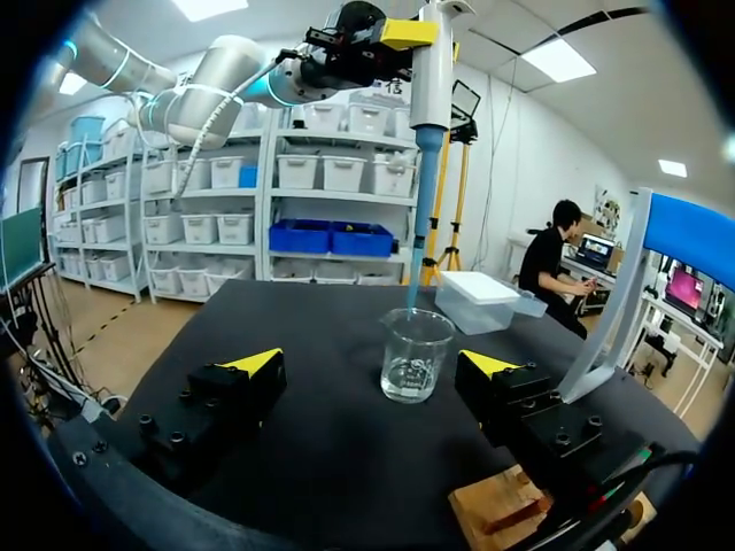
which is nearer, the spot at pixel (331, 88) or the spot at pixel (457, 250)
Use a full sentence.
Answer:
The spot at pixel (331, 88) and the spot at pixel (457, 250) differ in depth, and the closer of them is the spot at pixel (331, 88).
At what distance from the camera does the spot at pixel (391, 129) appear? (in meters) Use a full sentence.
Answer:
The spot at pixel (391, 129) sits 1.56 m from the camera.
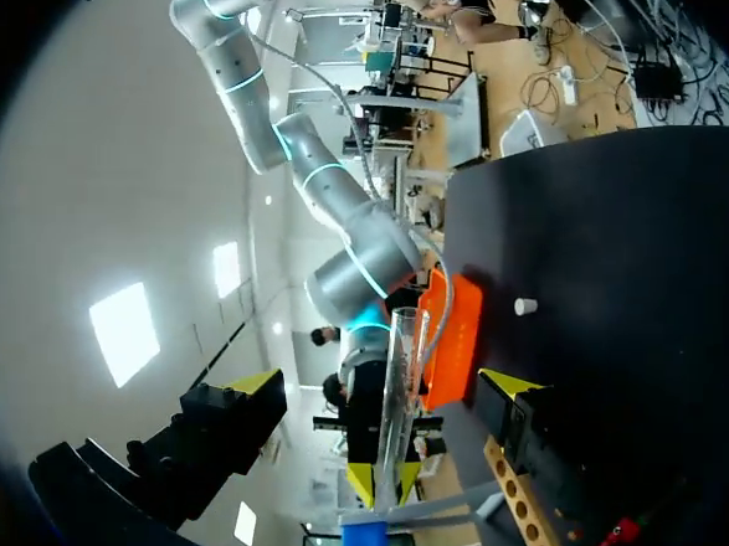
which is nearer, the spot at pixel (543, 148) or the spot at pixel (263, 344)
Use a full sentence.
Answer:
The spot at pixel (543, 148) and the spot at pixel (263, 344) differ in depth, and the closer of them is the spot at pixel (543, 148).
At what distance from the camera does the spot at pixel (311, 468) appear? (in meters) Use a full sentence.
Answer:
The spot at pixel (311, 468) sits 3.97 m from the camera.
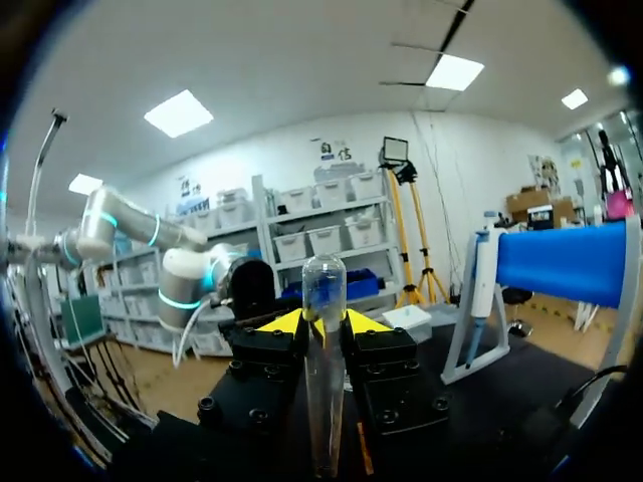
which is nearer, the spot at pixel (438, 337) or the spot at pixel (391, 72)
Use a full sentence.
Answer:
The spot at pixel (438, 337) and the spot at pixel (391, 72) differ in depth, and the closer of them is the spot at pixel (438, 337).
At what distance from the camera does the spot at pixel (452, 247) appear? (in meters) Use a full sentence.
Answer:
The spot at pixel (452, 247) sits 2.31 m from the camera.
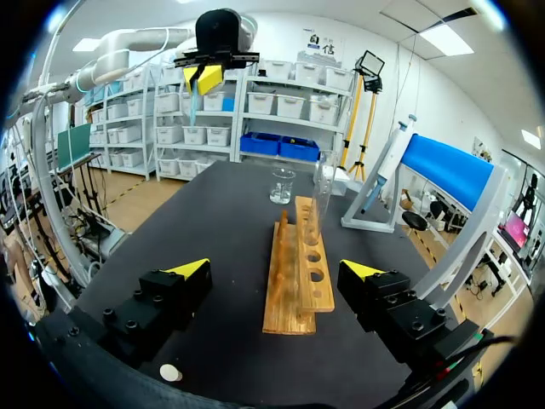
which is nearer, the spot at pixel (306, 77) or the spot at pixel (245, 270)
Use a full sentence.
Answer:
The spot at pixel (306, 77) and the spot at pixel (245, 270) differ in depth, and the closer of them is the spot at pixel (245, 270).
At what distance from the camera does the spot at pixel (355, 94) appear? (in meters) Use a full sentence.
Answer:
The spot at pixel (355, 94) sits 1.50 m from the camera.
